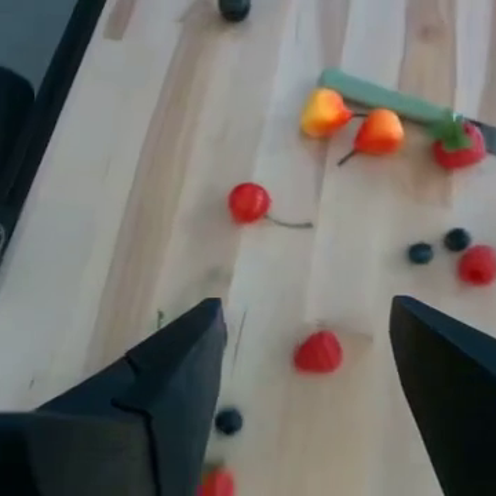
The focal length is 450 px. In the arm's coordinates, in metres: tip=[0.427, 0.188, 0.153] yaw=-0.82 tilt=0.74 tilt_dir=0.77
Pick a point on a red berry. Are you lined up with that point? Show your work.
Red berry: pixel (318, 352)
Going straight down, the gripper lands at: (297, 382)
Gap right in the picture ≈ 0.012 m
Gap up in the picture ≈ 0.015 m
Picture right, in the arm's axes = (cos(yaw), sin(yaw)) = (cos(-0.82), sin(-0.82)) = (0.682, -0.731)
Picture up, in the arm's axes = (-sin(yaw), cos(yaw)) = (0.731, 0.682)
Move = gap right × picture right + gap up × picture up = 0.012 × (0.682, -0.731) + 0.015 × (0.731, 0.682) = (0.019, 0.001) m
Target = tip + move = (0.427, 0.188) + (0.019, 0.001) = (0.446, 0.189) m
Length of the move = √(0.019² + 0.001²) = 0.019 m
Lined up (within 0.02 m)? 0.019 < 0.02, so yes
